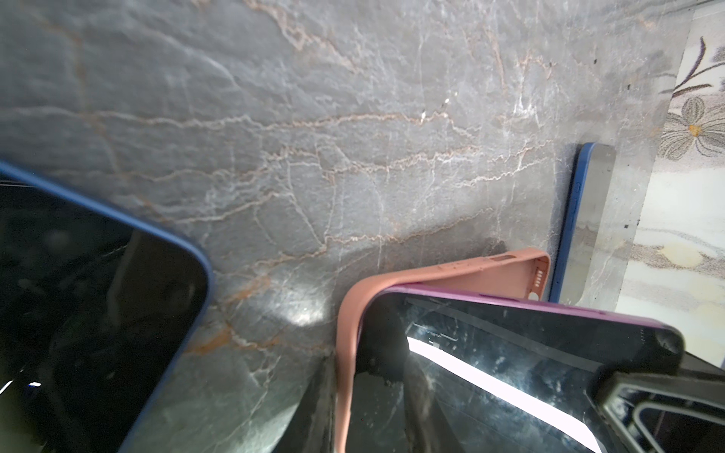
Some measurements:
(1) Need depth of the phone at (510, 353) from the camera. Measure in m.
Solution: approx. 0.102 m
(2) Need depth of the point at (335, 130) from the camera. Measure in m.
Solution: approx. 0.083 m
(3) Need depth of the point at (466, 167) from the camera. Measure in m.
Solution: approx. 0.126 m
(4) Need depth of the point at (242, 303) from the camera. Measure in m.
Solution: approx. 0.075 m
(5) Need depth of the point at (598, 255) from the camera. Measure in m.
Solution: approx. 0.309 m
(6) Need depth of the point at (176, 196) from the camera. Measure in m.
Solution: approx. 0.062 m
